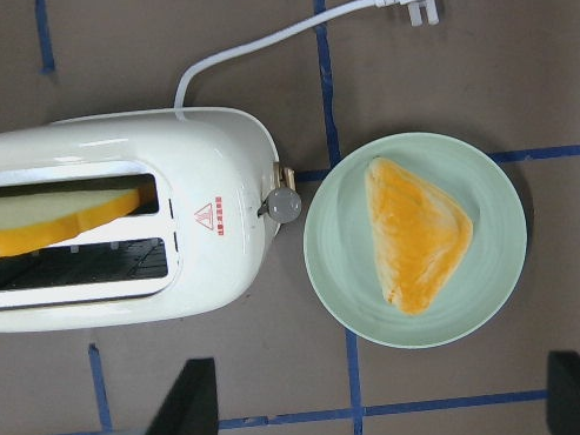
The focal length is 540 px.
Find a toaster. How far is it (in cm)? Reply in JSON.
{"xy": [177, 258], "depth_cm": 34.7}
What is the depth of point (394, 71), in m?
0.487
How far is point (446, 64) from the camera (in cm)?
48.7
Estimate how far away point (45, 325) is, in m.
0.352
